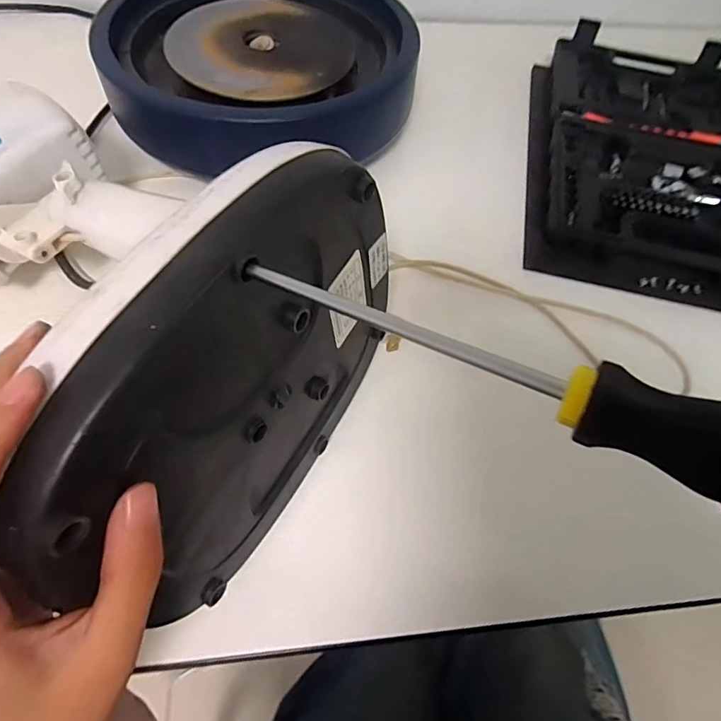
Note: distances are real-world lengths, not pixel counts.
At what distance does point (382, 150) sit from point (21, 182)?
0.30 metres

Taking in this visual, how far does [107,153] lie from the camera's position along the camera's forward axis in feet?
1.45

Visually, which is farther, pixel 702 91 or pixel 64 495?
pixel 702 91

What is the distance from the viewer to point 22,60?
528 millimetres

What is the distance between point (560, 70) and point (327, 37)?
0.28 meters

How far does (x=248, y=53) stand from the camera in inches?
16.60

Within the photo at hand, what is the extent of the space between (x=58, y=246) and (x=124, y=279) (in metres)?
0.21

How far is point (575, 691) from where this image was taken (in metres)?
0.39

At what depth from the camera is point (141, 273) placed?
0.15m

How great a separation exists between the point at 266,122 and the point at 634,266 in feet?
1.10

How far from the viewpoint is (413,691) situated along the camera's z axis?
1.389ft

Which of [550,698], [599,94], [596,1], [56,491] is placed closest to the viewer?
[56,491]

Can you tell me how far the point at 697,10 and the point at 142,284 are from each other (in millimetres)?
893

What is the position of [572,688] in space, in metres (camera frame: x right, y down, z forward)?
(0.161, 0.247, 0.391)

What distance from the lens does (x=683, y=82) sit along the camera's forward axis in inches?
21.10

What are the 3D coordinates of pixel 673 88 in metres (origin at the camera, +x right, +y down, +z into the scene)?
(0.379, -0.331, 0.545)

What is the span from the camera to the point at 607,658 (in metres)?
0.42

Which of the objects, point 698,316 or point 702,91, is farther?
point 702,91

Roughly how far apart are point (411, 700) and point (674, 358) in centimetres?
35.1

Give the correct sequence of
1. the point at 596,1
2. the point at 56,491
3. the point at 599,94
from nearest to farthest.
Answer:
1. the point at 56,491
2. the point at 599,94
3. the point at 596,1

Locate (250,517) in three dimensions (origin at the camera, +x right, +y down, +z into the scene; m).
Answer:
(-0.059, 0.083, 0.263)

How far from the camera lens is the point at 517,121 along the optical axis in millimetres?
596

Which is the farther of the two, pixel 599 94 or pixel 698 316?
pixel 599 94
